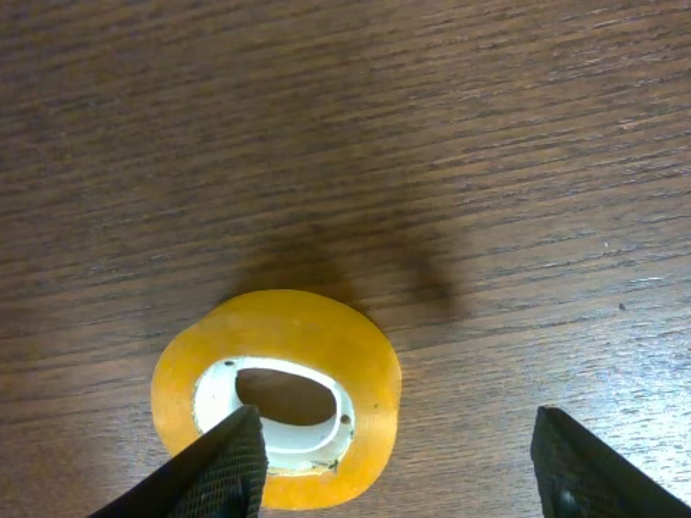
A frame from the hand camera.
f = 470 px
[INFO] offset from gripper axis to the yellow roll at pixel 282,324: 2.6 centimeters left and 1.4 centimeters up
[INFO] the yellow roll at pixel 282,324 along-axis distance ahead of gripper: 1.7 centimeters
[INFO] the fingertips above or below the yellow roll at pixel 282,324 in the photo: below
